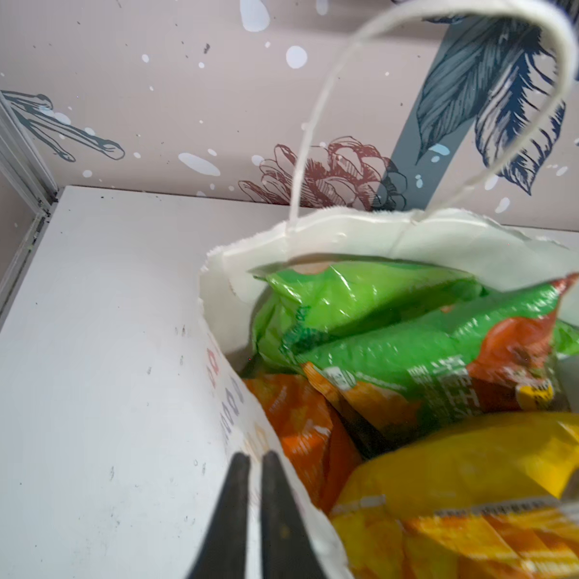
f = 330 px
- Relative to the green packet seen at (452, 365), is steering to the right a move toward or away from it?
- Toward
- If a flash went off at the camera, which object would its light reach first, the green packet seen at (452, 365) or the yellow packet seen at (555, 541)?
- The yellow packet
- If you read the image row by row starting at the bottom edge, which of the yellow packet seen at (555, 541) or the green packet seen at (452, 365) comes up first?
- The yellow packet
